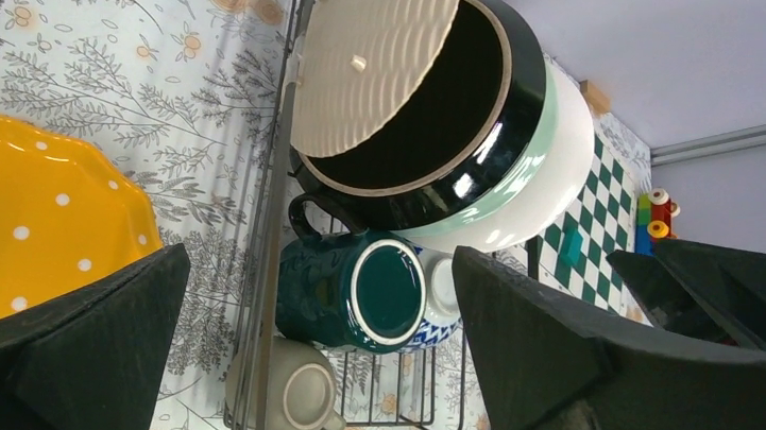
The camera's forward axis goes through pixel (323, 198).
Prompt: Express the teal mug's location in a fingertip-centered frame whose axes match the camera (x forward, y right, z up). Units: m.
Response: 0.134, 0.019, -0.037

